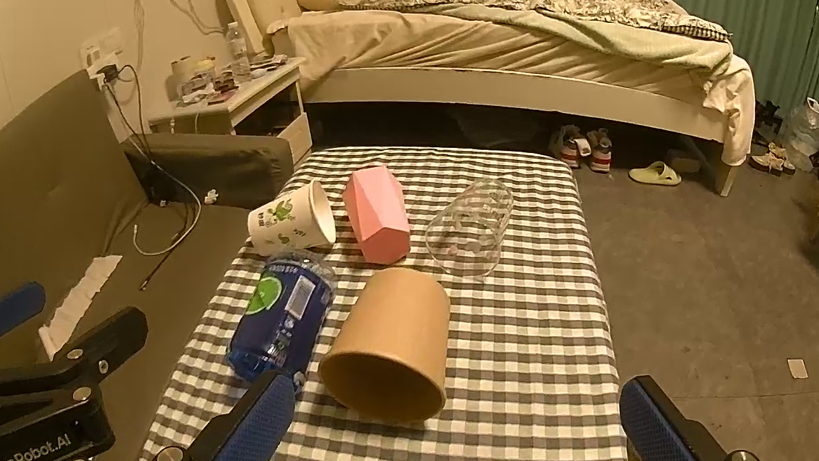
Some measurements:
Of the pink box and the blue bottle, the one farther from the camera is the pink box.
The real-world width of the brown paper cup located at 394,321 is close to 75 millimeters.
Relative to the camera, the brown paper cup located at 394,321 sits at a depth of 243 millimeters.
